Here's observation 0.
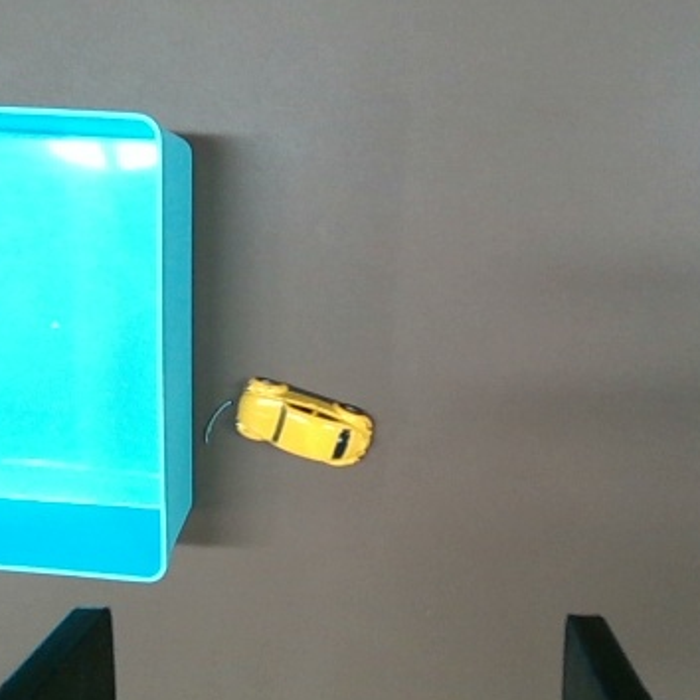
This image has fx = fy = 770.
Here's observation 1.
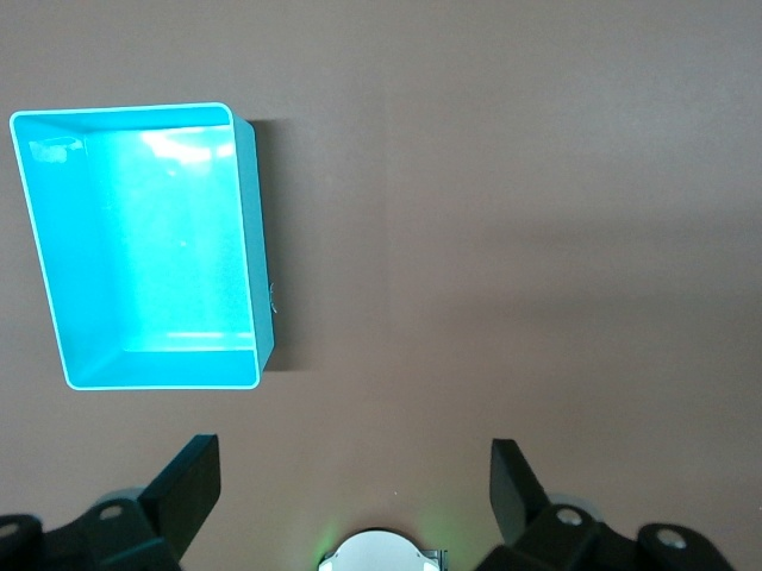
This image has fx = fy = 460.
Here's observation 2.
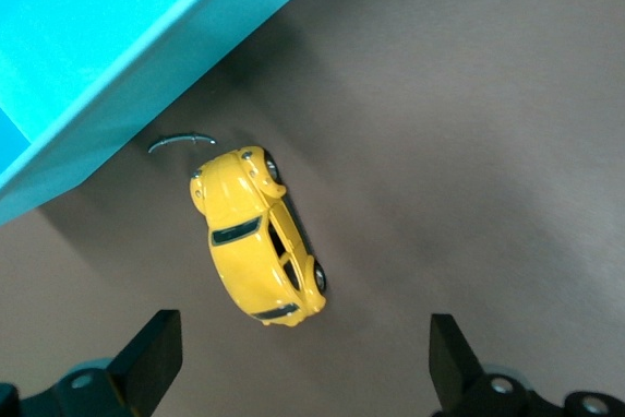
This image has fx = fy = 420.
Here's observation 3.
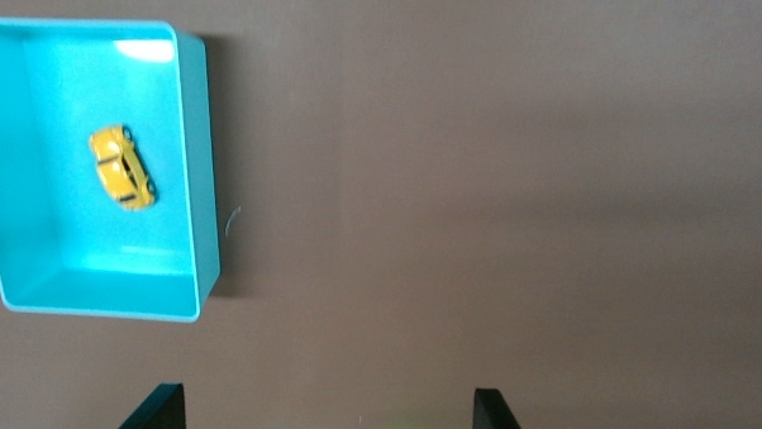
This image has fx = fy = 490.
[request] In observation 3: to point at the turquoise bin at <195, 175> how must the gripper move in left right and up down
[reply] Left 17.4 centimeters, up 9.0 centimeters
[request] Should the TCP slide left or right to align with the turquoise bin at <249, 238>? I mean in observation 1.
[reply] Left
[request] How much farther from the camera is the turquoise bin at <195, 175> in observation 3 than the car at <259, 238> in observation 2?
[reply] 32.9 centimeters
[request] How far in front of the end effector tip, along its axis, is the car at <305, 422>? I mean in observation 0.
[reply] Roughly 42.1 centimeters
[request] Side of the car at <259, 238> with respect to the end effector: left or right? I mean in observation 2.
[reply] Left
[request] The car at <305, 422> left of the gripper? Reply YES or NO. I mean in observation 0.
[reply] YES
